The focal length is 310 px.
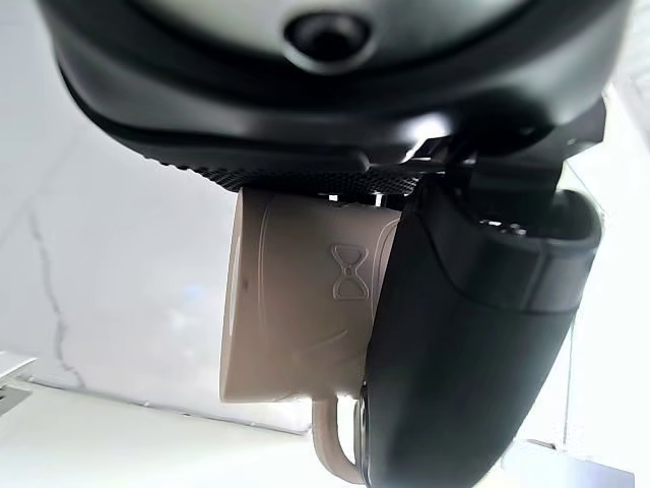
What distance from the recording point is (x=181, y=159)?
0.205 feet

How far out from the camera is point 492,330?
0.197 ft

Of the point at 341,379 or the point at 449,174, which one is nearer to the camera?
the point at 449,174

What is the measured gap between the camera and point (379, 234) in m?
0.090

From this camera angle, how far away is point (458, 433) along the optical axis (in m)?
0.069

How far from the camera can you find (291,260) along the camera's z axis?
0.281 ft

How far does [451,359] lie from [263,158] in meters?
0.056

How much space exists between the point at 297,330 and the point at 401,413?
3.4 cm

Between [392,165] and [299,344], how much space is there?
53mm

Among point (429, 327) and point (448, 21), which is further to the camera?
point (429, 327)

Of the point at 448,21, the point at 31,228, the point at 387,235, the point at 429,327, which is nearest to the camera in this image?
the point at 448,21

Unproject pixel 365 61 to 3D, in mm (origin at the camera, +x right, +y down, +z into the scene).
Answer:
(4, -30, 48)

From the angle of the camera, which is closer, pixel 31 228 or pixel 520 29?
pixel 520 29

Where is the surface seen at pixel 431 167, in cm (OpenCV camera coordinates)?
(2.0, -1.9, 6.7)

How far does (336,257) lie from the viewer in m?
0.089

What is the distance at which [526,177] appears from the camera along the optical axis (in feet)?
0.188

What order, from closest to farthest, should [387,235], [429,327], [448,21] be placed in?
1. [448,21]
2. [429,327]
3. [387,235]

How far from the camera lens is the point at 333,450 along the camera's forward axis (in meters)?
0.090

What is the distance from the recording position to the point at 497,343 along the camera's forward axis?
0.061m

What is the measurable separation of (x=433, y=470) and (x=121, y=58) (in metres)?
0.101

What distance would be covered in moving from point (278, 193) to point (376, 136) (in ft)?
0.131

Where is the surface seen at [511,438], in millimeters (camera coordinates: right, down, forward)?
(39, 41, 69)
